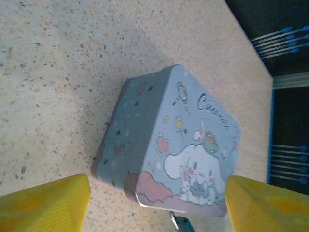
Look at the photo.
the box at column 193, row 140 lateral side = right
